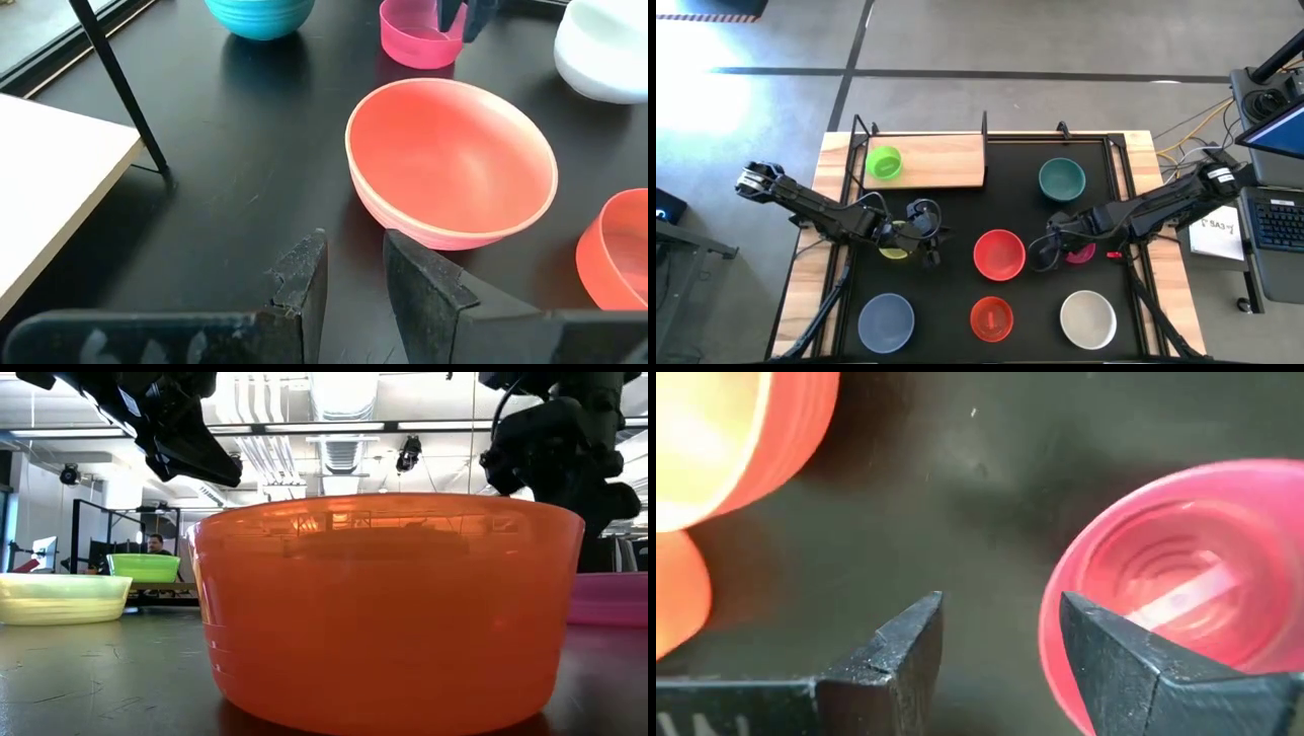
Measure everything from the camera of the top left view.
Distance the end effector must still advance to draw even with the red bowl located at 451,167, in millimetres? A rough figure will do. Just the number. 197
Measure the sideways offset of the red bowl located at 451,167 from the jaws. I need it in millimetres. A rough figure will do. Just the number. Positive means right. 105
